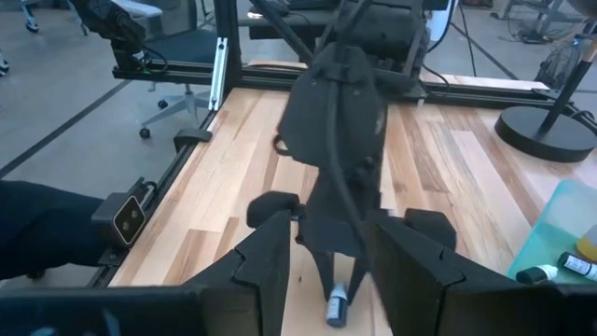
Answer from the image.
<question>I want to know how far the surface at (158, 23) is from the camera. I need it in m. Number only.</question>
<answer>1.847</answer>
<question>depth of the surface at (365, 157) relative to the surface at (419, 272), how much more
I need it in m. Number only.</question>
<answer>0.128</answer>
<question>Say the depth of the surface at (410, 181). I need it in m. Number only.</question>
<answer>0.462</answer>
